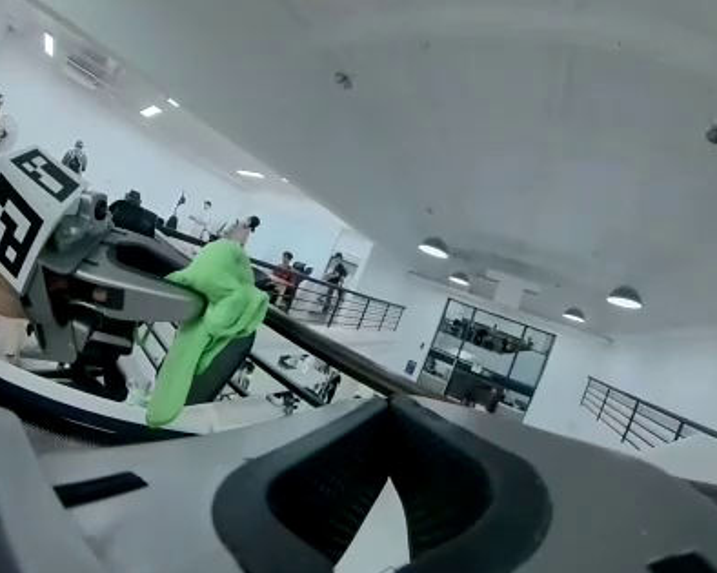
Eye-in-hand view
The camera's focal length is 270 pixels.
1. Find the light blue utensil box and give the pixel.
I can't find the light blue utensil box in this picture.
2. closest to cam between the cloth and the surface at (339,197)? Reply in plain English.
The closer one is the cloth.
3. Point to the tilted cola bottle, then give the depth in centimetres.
No tilted cola bottle in view, so I can't say.
